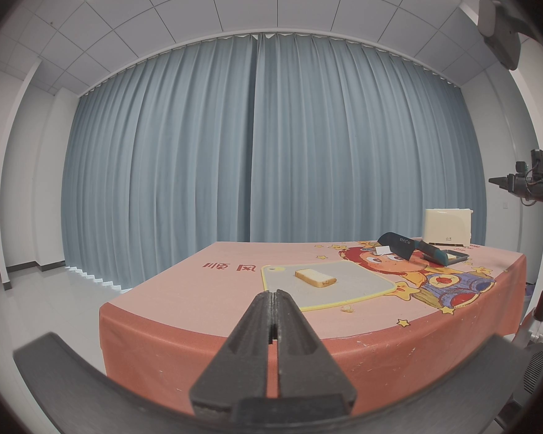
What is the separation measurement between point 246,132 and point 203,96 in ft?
1.903

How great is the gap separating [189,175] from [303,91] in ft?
4.006

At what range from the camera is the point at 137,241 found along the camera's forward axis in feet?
4.141

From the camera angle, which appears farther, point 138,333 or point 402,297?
point 402,297

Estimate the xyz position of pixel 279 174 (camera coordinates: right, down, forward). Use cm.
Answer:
(5.9, -32.6, 119.6)

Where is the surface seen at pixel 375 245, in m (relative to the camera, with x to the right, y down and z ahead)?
(0.450, 0.125, 0.621)

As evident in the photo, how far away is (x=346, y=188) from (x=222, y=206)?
3.255 feet

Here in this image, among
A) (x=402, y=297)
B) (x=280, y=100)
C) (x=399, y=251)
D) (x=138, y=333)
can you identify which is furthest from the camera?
(x=280, y=100)

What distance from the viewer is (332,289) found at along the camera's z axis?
278 millimetres

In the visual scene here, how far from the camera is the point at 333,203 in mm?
1211

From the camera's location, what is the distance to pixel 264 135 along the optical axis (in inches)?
46.98

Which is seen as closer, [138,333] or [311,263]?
[138,333]

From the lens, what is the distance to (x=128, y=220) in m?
1.247

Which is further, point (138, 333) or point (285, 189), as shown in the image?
point (285, 189)

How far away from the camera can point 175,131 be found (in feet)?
3.927

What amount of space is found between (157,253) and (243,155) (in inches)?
45.34

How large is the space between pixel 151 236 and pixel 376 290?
5.360 feet

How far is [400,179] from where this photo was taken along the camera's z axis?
1205 mm

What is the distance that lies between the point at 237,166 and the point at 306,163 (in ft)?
1.746

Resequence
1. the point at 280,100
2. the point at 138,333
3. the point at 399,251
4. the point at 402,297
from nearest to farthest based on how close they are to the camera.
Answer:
the point at 138,333 < the point at 402,297 < the point at 399,251 < the point at 280,100

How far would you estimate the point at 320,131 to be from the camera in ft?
3.909

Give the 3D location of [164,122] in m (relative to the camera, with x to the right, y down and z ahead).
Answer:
(-0.996, -0.882, 1.184)

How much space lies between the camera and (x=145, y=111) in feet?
3.909
